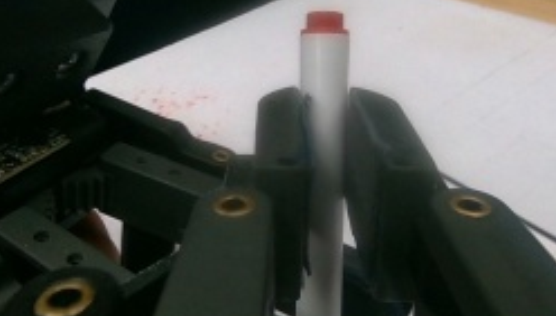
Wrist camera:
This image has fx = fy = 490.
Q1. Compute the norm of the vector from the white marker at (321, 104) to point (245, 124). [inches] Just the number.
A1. 11.0

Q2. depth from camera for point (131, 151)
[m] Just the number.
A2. 0.149

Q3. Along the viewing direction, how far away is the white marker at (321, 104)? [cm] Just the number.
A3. 9.4

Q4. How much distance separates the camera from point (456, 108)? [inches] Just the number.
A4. 13.6

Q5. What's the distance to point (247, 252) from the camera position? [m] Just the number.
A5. 0.063

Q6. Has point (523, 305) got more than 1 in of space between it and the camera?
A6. yes

